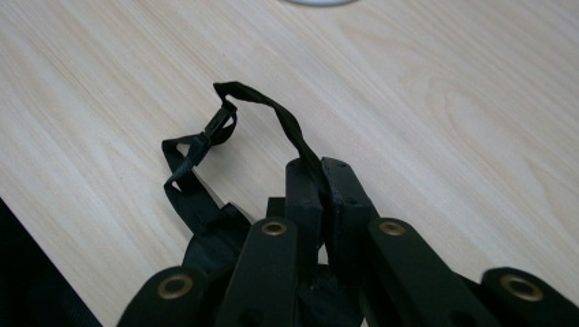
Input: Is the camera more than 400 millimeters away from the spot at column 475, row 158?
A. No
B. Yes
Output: A
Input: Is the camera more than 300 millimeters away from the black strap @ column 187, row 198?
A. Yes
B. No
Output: B
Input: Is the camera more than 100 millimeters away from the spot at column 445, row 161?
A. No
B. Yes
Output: B
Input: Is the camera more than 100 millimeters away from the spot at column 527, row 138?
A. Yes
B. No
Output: A
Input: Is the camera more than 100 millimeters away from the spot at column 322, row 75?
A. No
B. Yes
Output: B
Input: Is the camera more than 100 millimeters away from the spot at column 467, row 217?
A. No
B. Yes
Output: B
